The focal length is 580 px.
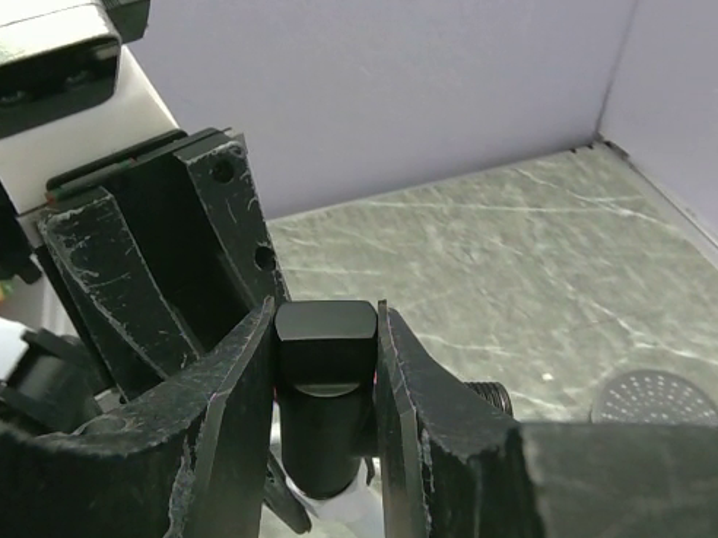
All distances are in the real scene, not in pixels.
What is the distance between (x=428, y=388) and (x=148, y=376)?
0.131 m

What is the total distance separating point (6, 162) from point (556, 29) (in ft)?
2.405

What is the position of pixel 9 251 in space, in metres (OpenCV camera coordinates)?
(-0.171, -0.009, 0.275)

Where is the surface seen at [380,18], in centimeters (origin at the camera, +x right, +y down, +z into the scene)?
(2.4, -29.0, 65.3)

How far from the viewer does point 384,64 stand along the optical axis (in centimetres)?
70.0

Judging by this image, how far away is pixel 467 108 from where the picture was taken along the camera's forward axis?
0.787 meters

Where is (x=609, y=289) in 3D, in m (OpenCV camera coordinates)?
(0.296, 0.024, 0.684)

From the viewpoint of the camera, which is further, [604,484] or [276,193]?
[276,193]

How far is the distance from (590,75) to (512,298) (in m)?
0.370

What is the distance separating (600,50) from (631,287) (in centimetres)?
34.2

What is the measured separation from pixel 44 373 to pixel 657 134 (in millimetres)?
789

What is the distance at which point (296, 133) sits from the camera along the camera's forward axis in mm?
732

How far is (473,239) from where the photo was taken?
0.744m

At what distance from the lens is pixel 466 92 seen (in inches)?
30.24

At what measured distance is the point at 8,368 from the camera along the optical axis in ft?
1.455

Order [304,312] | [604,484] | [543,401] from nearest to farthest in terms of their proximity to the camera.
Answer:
[604,484]
[304,312]
[543,401]

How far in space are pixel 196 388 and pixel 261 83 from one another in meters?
0.630

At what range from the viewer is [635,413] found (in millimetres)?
546

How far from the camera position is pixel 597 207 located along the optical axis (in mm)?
779

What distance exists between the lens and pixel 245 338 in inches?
4.66

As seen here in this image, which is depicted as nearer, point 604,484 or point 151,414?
point 604,484

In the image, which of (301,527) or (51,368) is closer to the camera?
(301,527)

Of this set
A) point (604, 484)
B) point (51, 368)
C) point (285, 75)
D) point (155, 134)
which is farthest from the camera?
point (285, 75)
